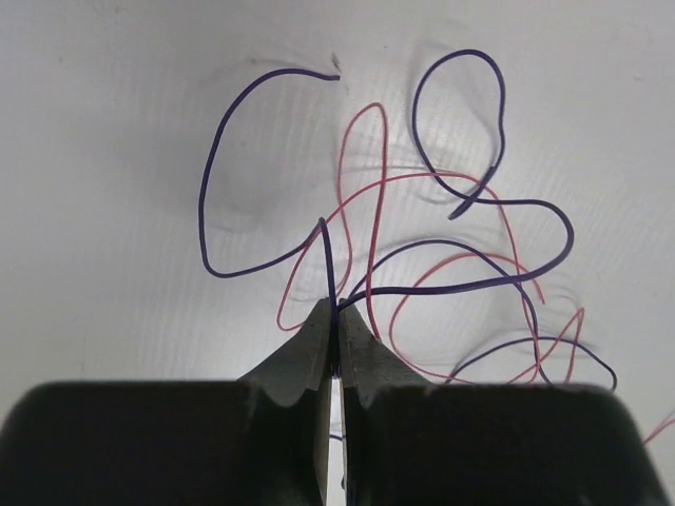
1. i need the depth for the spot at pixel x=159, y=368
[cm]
21.3
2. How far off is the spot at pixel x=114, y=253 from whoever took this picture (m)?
0.187
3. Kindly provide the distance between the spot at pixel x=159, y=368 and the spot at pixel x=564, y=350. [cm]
22.3
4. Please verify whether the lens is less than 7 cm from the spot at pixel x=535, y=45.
no
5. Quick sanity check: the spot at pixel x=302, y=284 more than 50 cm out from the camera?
no
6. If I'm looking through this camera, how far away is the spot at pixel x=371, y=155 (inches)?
7.1
